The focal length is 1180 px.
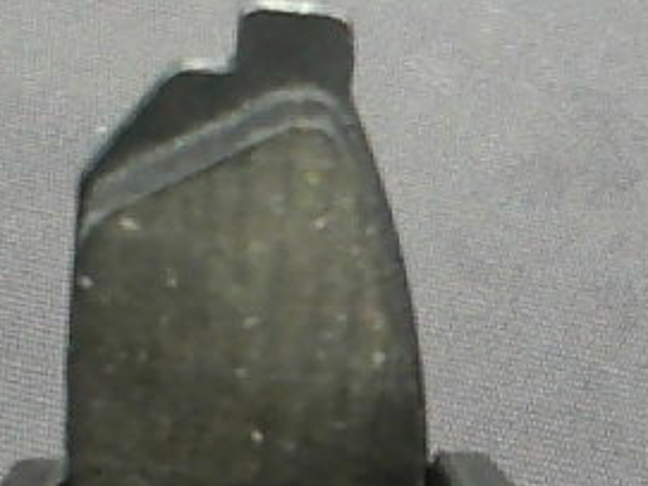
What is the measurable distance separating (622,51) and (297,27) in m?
0.36

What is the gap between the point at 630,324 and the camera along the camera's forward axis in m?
0.37

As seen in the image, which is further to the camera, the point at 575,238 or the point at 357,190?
the point at 575,238

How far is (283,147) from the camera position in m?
0.11

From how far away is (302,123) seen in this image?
0.353ft

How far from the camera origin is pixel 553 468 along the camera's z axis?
1.107ft

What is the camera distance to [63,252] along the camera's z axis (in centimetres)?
37.6

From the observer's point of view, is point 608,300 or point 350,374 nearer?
point 350,374

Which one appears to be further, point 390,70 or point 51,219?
point 390,70

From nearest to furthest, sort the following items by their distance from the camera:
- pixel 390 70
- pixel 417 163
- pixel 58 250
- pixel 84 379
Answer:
1. pixel 84 379
2. pixel 58 250
3. pixel 417 163
4. pixel 390 70

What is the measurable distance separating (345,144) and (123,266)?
0.076 feet

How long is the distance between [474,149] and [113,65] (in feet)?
0.45

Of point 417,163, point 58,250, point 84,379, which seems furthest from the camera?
point 417,163

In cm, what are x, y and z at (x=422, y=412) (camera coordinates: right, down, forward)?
(0.9, 1.6, 11.3)

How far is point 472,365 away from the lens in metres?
0.36

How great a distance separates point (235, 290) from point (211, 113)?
1.6 centimetres

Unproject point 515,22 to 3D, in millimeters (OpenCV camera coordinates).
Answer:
(73, -85, 463)

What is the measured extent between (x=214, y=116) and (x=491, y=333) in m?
0.27

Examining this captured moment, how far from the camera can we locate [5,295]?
1.194 ft

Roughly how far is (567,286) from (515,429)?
5.8 cm

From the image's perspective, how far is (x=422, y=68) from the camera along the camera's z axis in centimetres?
44.2

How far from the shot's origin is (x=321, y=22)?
11.2cm

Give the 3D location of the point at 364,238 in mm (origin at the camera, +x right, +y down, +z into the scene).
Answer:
(4, 0, 109)
